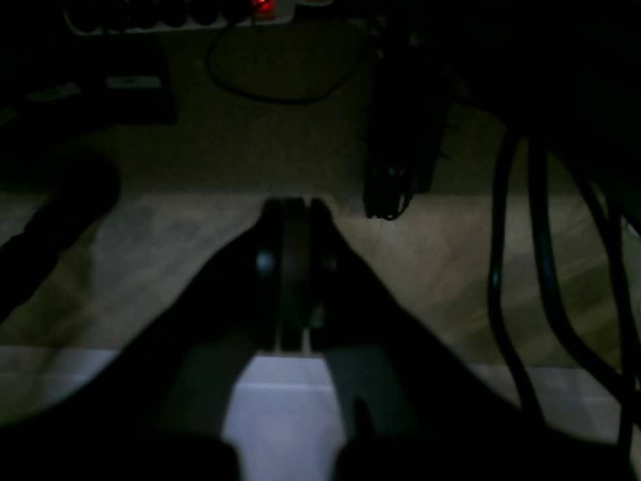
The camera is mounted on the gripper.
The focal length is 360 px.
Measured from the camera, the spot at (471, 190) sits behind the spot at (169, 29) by 27.1 cm.
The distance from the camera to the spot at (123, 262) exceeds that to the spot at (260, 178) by 12.8 cm.
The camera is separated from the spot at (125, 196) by 73.0 cm.
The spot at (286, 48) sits 57.1 cm from the camera.
